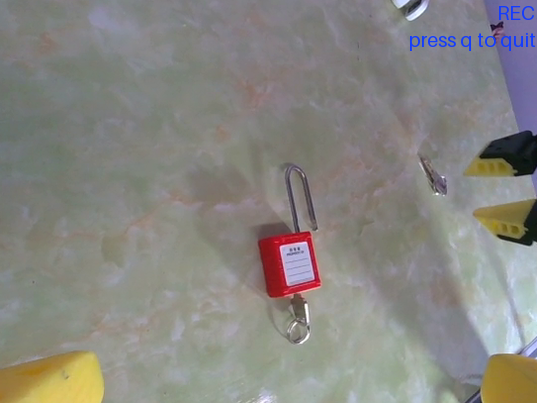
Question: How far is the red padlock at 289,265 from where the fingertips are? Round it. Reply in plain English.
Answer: Looks like 20 cm.

